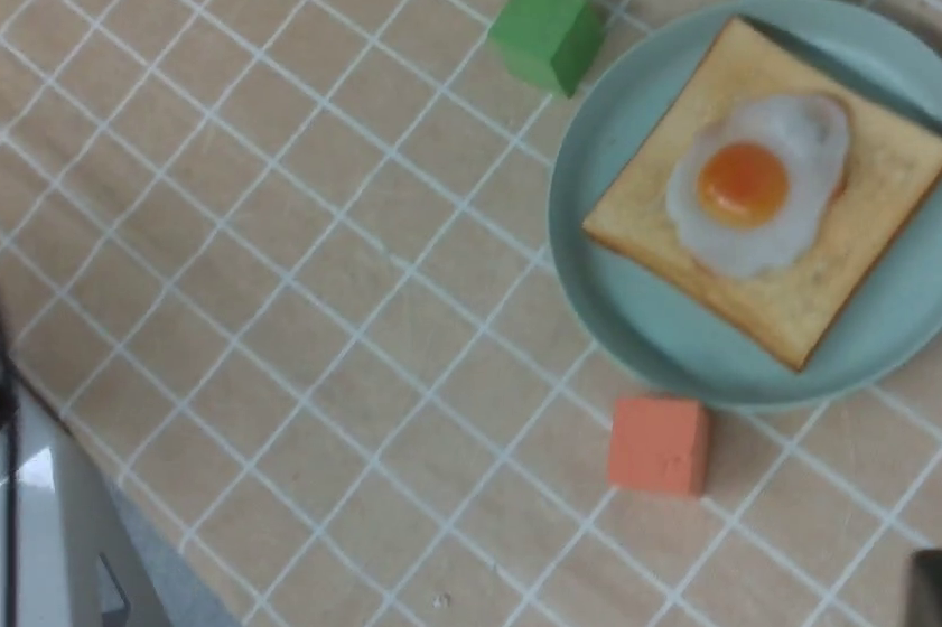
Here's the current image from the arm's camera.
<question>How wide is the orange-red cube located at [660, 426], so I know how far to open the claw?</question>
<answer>0.038 meters.</answer>
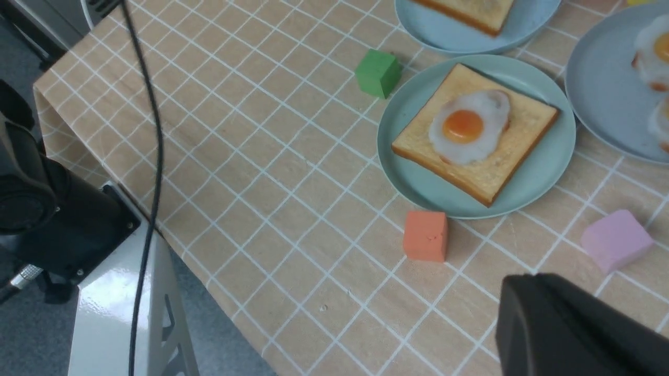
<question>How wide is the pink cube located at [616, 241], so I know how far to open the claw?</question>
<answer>0.044 meters.</answer>
